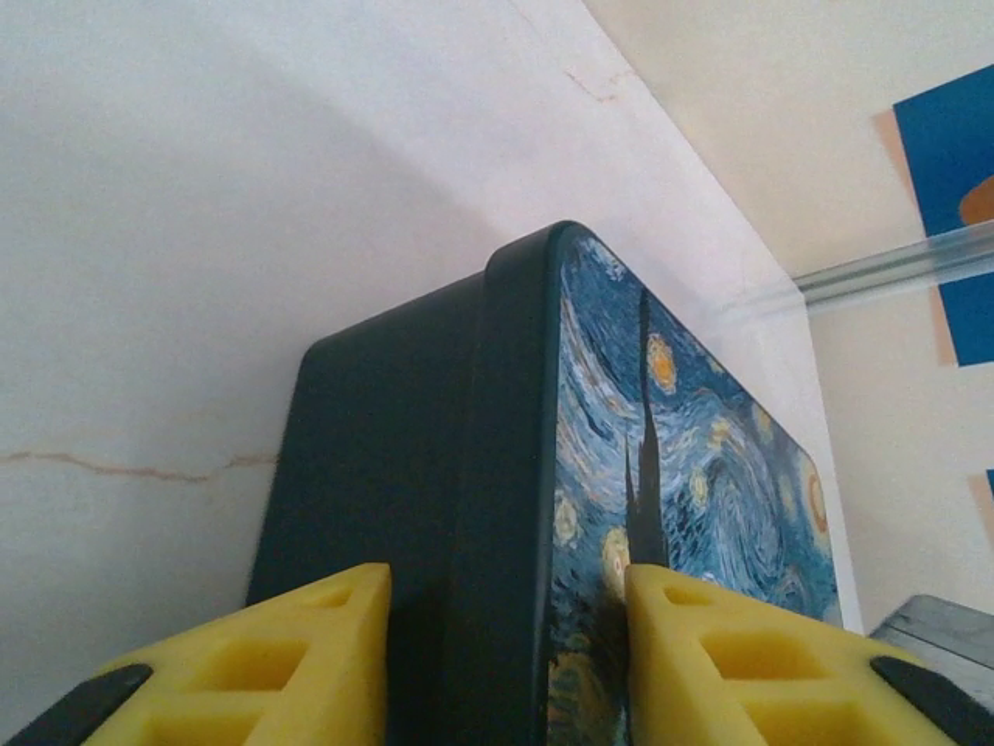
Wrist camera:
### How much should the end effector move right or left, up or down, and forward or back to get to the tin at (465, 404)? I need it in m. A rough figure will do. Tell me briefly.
Head 0.01 m left, 0.02 m up and 0.02 m forward.

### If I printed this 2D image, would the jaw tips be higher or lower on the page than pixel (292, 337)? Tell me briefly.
The jaw tips are lower in the 2D image.

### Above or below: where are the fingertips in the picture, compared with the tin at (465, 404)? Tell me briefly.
In the picture, the fingertips are below the tin at (465, 404).

